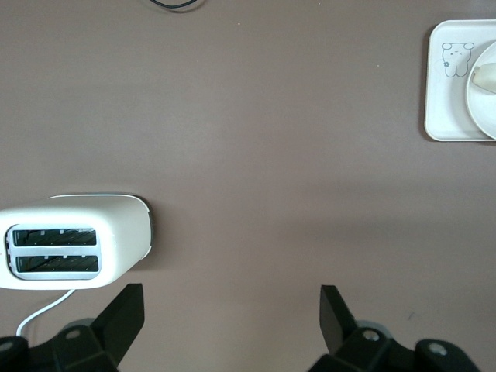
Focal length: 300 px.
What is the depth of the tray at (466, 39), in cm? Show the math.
Physical size ≈ 22.1 cm
Opposite edges: (459, 140), (460, 20)
Apparent size = √((460 − 459)² + (140 − 20)²) = 120 px
Distance from the camera = focal length × physical size / apparent size = 300 × 22.1 / 120 = 55.2 cm
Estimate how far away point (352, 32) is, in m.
0.560
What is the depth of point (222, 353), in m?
0.618
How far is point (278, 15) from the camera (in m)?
0.559
